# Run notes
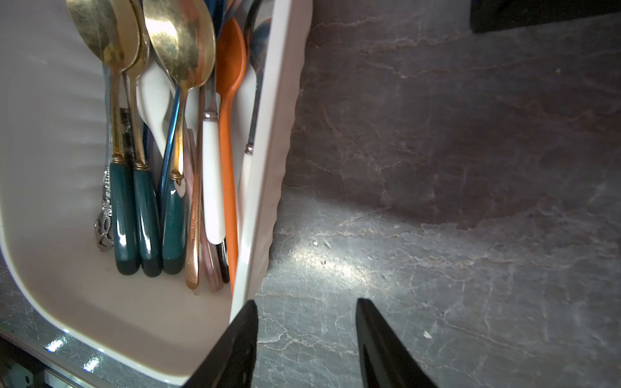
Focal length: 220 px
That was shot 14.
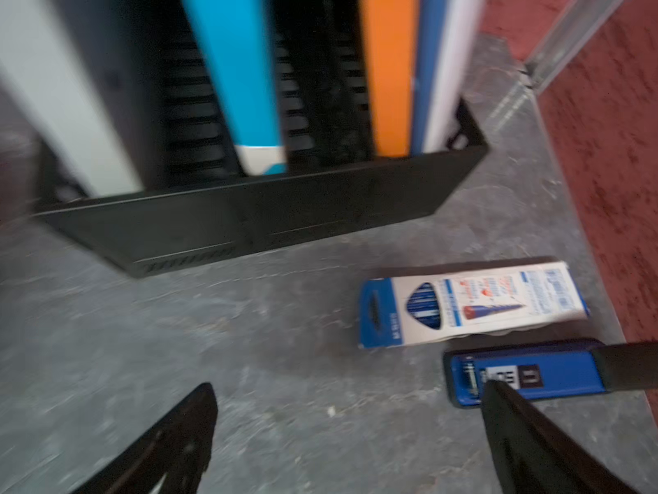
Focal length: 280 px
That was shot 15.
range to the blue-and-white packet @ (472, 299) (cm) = 20.9
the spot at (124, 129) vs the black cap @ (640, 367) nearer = spot at (124, 129)
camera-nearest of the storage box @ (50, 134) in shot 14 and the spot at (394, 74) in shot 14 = spot at (394, 74) in shot 14
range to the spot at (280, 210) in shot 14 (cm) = 15.9
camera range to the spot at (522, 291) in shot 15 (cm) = 21.7
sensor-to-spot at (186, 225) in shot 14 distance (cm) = 16.6
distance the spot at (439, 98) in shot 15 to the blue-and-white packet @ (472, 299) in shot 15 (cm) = 14.4
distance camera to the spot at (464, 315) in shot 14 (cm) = 14.2
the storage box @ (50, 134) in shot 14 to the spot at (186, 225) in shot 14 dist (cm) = 10.6
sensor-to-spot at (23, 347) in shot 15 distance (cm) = 18.8
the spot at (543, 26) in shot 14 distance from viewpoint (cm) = 10.8
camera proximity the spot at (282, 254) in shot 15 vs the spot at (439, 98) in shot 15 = spot at (439, 98) in shot 15
